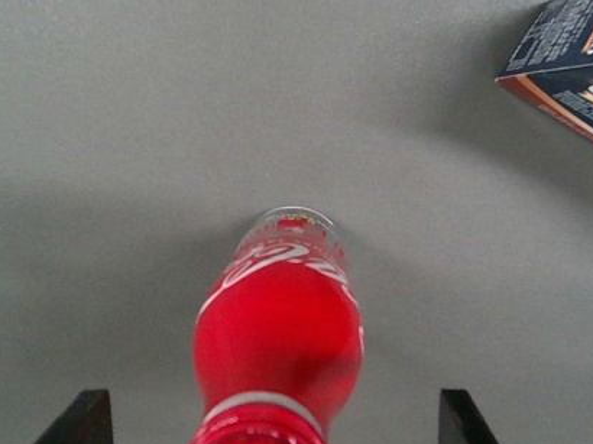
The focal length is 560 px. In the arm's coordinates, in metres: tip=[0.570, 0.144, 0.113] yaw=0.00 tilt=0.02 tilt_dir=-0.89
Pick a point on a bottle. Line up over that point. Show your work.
Bottle: pixel (279, 323)
Going straight down, the gripper lands at: (283, 277)
Error right in the image ≈ 0.003 m
Error up in the image ≈ 0.024 m (measured parallel to the ground, though from here the point appears below the landing spot)
Image right, in the arm's axes = (cos(yaw), sin(yaw)) = (cos(0.00), sin(0.00)) = (1.000, 0.000)
Image up, in the arm's axes = (-sin(yaw), cos(yaw)) = (0.000, 1.000)
Move = error right × image right + error up × image up = 0.003 × (1.000, 0.000) + 0.024 × (0.000, 1.000) = (0.003, 0.024) m
New position = tip + move = (0.570, 0.144) + (0.003, 0.024) = (0.573, 0.168) m
Distance to move = √(0.003² + 0.024²) = 0.024 m
Lined up to begin with (within 0.02 m)? 0.024 ≥ 0.02, so no
